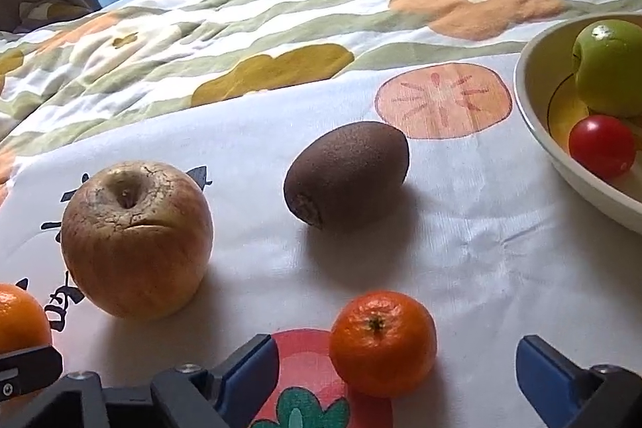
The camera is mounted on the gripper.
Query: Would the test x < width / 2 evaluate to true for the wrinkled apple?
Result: Yes
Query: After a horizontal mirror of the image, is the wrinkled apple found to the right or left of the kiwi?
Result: Right
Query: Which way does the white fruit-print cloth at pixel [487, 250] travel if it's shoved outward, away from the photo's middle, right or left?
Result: Right
